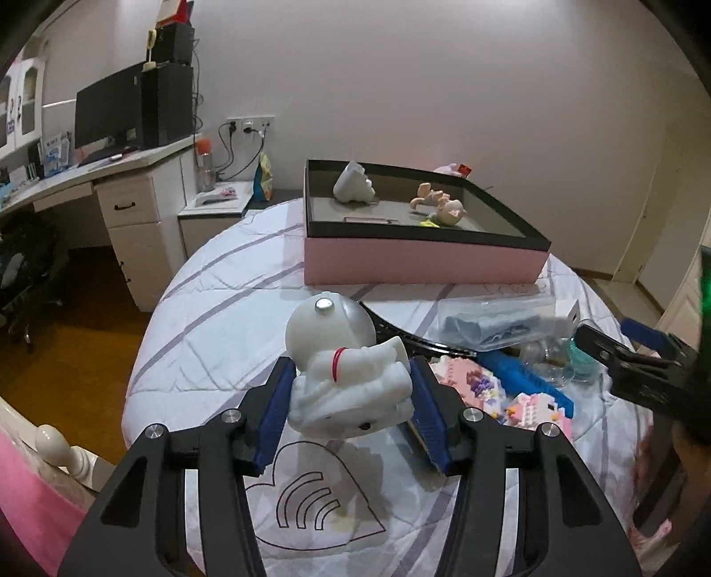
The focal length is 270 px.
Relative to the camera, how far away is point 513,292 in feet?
0.86

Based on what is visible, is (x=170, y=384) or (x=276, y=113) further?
(x=276, y=113)

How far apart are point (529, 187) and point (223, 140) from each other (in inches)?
70.84

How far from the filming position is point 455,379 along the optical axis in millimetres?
137

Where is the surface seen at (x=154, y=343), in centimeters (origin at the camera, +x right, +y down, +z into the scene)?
(-14.1, 3.8, 15.9)

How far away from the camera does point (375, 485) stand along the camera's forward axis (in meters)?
0.11

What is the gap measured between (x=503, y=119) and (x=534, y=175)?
1.470ft

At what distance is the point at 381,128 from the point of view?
1155 millimetres

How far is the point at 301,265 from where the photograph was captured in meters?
0.25

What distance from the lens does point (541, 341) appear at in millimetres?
177

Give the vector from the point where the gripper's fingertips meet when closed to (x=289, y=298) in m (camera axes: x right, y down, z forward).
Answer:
(-0.046, -0.029, 0.083)

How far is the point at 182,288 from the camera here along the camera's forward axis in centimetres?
20.8

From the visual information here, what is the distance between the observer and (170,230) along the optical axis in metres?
0.90

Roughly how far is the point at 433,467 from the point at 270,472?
0.09 meters

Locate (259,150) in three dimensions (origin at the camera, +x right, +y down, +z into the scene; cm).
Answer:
(-42.5, -67.8, 113.5)

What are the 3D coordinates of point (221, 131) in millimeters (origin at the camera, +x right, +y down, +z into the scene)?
(-617, -779, 1054)

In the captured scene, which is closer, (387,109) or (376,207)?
(376,207)

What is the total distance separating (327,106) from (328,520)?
137.6 centimetres

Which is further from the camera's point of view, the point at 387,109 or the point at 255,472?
the point at 387,109

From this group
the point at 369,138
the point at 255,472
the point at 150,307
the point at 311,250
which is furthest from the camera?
the point at 369,138

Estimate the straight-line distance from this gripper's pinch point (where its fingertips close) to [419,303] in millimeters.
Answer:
119

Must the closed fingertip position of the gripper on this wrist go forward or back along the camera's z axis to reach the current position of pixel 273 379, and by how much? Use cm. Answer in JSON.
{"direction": "back", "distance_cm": 3.7}

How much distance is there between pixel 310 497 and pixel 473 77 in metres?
1.63

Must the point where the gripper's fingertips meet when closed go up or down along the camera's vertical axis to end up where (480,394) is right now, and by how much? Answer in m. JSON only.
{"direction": "down", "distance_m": 0.026}

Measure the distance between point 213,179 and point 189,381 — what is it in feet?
4.20

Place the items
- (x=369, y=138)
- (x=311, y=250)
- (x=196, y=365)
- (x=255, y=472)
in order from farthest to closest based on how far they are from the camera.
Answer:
(x=369, y=138) > (x=311, y=250) > (x=196, y=365) > (x=255, y=472)

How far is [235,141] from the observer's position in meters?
1.10
